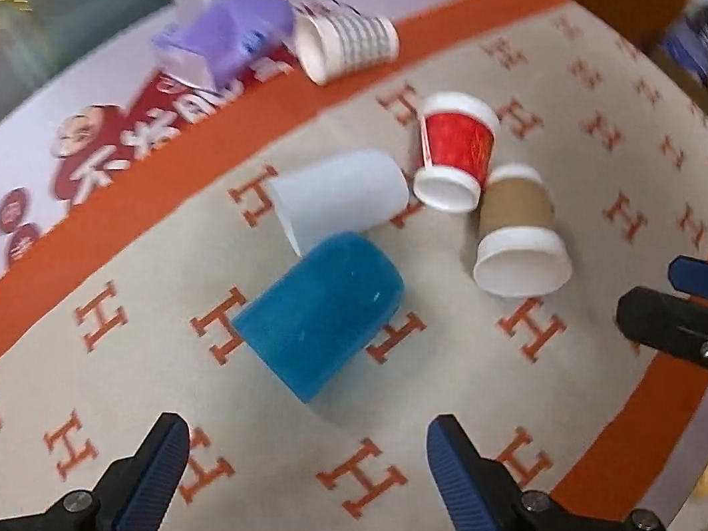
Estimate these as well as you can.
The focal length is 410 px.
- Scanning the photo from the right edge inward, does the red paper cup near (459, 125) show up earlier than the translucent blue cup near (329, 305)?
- yes
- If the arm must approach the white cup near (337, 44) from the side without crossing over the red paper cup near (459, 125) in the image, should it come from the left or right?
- left
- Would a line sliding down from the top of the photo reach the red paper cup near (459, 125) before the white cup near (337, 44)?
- no
